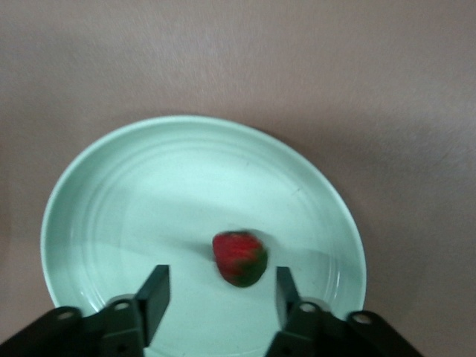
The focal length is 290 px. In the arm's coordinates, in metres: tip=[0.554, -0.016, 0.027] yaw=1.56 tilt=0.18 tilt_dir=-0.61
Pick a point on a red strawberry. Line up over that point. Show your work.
Red strawberry: at (240, 253)
Spot straight below the gripper: (225, 276)
Offset right in the picture ≈ 0.009 m
Offset up in the picture ≈ 0.017 m
Picture right, in the arm's axes = (cos(yaw), sin(yaw)) = (cos(1.56), sin(1.56)) = (0.011, 1.000)
Picture up, in the arm's axes = (-sin(yaw), cos(yaw)) = (-1.000, 0.011)
Move = offset right × picture right + offset up × picture up = 0.009 × (0.011, 1.000) + 0.017 × (-1.000, 0.011) = (-0.017, 0.009) m
New position = tip + move = (0.554, -0.016) + (-0.017, 0.009) = (0.537, -0.007) m
Length of the move = √((-0.017)² + 0.009²) = 0.019 m
Lined up before moving (within 0.02 m)? 0.019 < 0.02, so yes
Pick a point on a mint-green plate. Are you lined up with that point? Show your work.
Mint-green plate: at (144, 198)
Spot straight below the gripper: (225, 276)
Offset right in the picture ≈ -0.053 m
Offset up in the picture ≈ 0.047 m
Picture right, in the arm's axes = (cos(yaw), sin(yaw)) = (cos(1.56), sin(1.56)) = (0.011, 1.000)
Picture up, in the arm's axes = (-sin(yaw), cos(yaw)) = (-1.000, 0.011)
Move = offset right × picture right + offset up × picture up = -0.053 × (0.011, 1.000) + 0.047 × (-1.000, 0.011) = (-0.048, -0.052) m
New position = tip + move = (0.554, -0.016) + (-0.048, -0.052) = (0.506, -0.068) m
Length of the move = √((-0.048)² + (-0.052)²) = 0.071 m
Lined up (within 0.02 m)? 0.071 ≥ 0.02, so no
